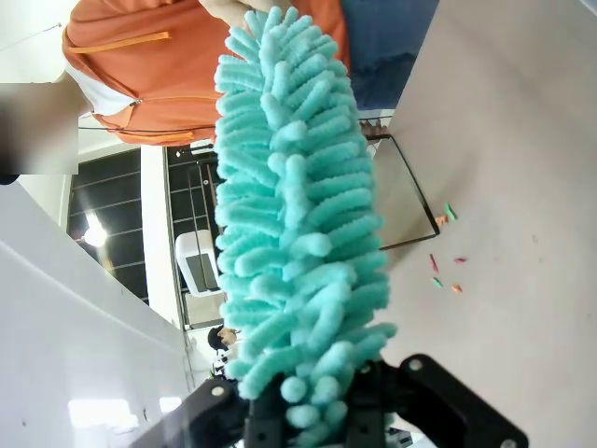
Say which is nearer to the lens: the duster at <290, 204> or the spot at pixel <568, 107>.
duster at <290, 204>
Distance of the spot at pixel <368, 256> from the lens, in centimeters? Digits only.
11.3
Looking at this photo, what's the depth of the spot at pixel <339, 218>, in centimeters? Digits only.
11.4
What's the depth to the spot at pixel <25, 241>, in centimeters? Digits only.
174.7
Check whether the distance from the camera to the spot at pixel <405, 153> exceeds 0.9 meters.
No.
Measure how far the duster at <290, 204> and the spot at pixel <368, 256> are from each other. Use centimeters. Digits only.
3.2
